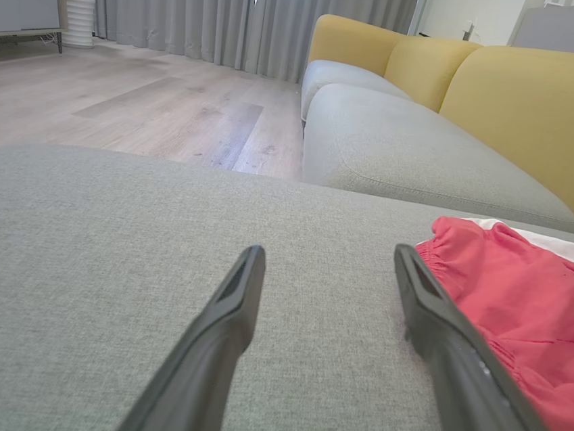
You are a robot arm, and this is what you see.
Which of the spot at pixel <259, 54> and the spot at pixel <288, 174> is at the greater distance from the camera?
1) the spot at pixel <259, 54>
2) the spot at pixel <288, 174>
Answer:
1) the spot at pixel <259, 54>
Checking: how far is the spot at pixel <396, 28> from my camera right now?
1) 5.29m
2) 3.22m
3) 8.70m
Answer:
2) 3.22m
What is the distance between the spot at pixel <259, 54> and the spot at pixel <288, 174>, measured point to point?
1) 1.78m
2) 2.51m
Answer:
2) 2.51m
